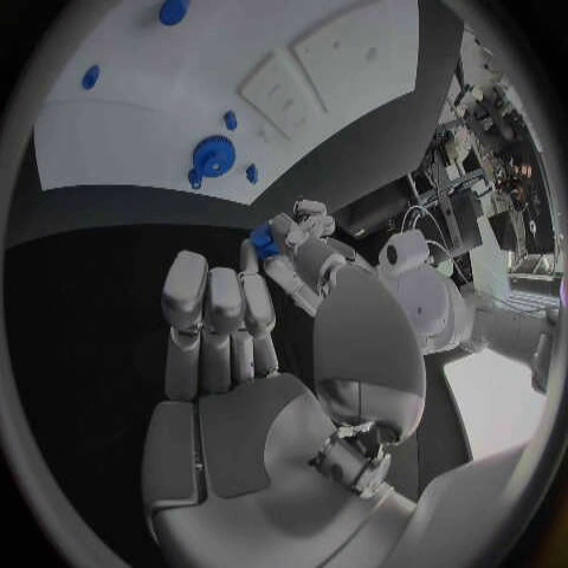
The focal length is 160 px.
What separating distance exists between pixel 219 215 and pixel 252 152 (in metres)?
0.18

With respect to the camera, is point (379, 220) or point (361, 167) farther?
point (379, 220)

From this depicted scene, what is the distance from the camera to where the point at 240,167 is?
0.24 m

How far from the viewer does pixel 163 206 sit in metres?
0.24

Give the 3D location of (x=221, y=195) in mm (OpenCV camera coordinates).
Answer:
(-114, -139, 289)

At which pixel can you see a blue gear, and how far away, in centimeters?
(213,156), 17.5 centimeters

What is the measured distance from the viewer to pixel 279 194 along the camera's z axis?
1.258ft

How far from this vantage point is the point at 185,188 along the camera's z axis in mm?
223

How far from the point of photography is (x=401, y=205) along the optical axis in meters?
1.09

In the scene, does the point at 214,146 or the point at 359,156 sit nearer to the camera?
the point at 214,146

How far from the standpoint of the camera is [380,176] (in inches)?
17.13

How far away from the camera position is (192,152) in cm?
16.9

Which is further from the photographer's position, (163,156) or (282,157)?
(282,157)

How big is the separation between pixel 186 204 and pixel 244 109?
7.39 inches

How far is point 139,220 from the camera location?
0.23 meters

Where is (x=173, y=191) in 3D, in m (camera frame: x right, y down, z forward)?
(-0.177, -0.124, 0.217)

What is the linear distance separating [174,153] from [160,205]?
0.357 ft

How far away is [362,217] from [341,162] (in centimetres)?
126.6
